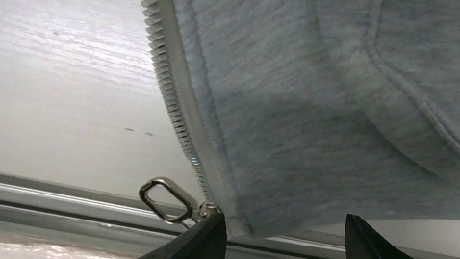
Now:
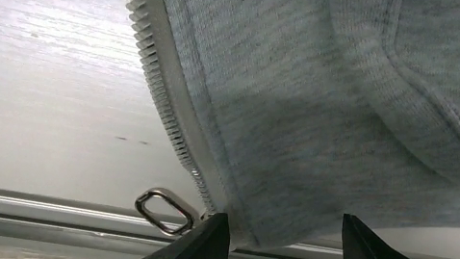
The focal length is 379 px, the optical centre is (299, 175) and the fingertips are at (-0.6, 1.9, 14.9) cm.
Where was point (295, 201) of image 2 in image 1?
[288, 192]
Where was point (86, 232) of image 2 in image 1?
[91, 222]
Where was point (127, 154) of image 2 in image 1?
[133, 144]
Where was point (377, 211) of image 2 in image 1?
[364, 202]
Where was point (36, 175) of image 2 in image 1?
[46, 165]
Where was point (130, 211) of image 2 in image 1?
[134, 199]
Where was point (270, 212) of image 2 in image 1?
[264, 202]
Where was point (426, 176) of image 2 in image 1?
[407, 167]
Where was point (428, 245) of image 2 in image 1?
[410, 237]
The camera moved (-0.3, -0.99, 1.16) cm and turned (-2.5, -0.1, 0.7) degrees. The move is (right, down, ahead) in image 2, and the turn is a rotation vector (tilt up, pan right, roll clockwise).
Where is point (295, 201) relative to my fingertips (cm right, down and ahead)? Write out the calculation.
Match in image 1: (288, 192)
Lens distortion: small
Without the rotation = (288, 192) rotated by (2.5, 0.1, -0.7) degrees = (289, 176)
Parallax in y = 176 - 201 = -25 px
Pixels from centre = 176 - 175 = 1 px
Depth = (focal length * move down - pixels from centre * move ahead) / parallax = (379 * (-0.99) - 1 * 1.16) / (-25) = (-375.21 - 1.16) / (-25) = -376.37 / (-25) = 15.1 cm
Right of the camera = (x - centre x) * depth / focal length = (295 - 299) * 15.1 / 379 = -0.2 cm
Down from the camera = (y - centre y) * depth / focal length = (201 - 175) * 15.1 / 379 = 1.0 cm
Offset = (right, down, depth) - fingertips = (-0.2, 1.0, 15.1) - (-0.6, 1.9, 14.9) = (0.4, -0.9, 0.2) cm
Between the fingers? maybe
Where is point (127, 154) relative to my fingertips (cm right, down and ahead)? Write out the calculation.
Match in image 1: (133, 144)
Lens distortion: small
Without the rotation = (133, 144) rotated by (2.5, 0.1, -0.7) degrees = (133, 129)
Parallax in y = 129 - 154 = -25 px
Pixels from centre = 129 - 175 = -46 px
Depth = (focal length * move down - pixels from centre * move ahead) / parallax = (379 * (-0.99) - (-46) * 1.16) / (-25) = (-375.21 - (-53.36)) / (-25) = -321.85 / (-25) = 12.9 cm
Right of the camera = (x - centre x) * depth / focal length = (127 - 299) * 12.9 / 379 = -5.9 cm
Down from the camera = (y - centre y) * depth / focal length = (154 - 175) * 12.9 / 379 = -0.7 cm
Offset = (right, down, depth) - fingertips = (-5.9, -0.7, 12.9) - (-0.6, 1.9, 14.9) = (-5.3, -2.6, -2.0) cm
Between the fingers? no
